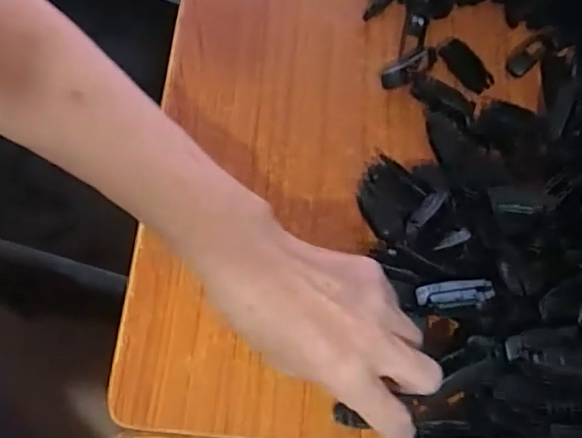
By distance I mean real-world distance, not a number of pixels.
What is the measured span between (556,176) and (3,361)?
0.78 meters

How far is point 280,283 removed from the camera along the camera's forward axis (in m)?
0.29

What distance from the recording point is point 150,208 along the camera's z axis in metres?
0.31

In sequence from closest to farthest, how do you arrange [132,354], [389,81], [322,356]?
[322,356] → [132,354] → [389,81]

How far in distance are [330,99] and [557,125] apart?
0.18m

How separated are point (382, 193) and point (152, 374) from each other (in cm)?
20.0

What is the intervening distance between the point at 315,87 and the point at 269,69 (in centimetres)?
3.8

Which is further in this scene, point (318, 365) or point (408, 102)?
point (408, 102)

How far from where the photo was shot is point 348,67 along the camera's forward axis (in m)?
0.46

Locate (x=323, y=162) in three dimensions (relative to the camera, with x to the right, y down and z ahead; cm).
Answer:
(2.4, -4.2, 42.6)

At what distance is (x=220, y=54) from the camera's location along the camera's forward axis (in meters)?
0.45

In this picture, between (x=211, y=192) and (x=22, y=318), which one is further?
(x=22, y=318)

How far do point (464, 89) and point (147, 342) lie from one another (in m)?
0.32

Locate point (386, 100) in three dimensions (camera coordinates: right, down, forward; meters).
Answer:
(0.074, -0.092, 0.451)

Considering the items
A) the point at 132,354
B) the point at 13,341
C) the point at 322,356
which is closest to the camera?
the point at 322,356

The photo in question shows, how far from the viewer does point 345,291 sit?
11.99 inches

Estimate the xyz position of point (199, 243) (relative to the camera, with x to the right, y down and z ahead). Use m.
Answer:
(-0.049, 0.013, 0.304)

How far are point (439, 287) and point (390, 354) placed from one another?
0.09 metres

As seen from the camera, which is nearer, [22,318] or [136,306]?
[136,306]

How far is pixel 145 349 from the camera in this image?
0.36 m

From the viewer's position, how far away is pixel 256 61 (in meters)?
0.45

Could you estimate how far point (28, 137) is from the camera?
12.22 inches

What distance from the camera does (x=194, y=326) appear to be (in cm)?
37.0
